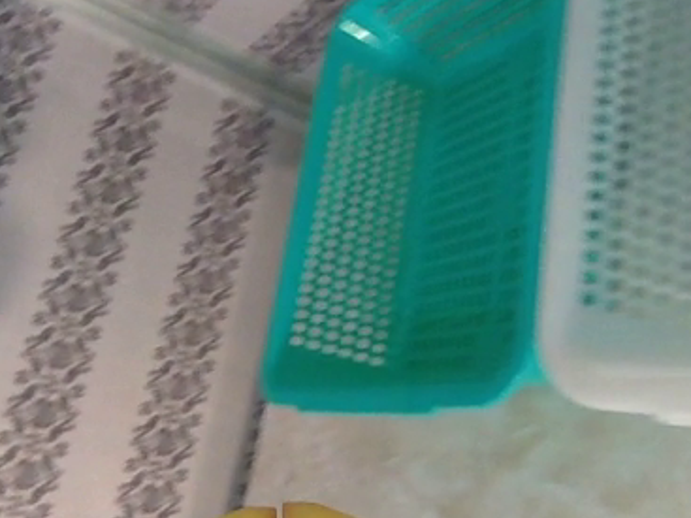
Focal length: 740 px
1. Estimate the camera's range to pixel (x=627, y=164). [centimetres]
38.4
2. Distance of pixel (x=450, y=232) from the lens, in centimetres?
59.3
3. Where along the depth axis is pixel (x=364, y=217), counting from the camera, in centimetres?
61.8
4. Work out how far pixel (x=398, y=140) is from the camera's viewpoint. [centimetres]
64.7
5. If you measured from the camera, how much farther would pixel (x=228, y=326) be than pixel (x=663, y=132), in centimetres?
43.5
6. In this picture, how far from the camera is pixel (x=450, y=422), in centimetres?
53.4
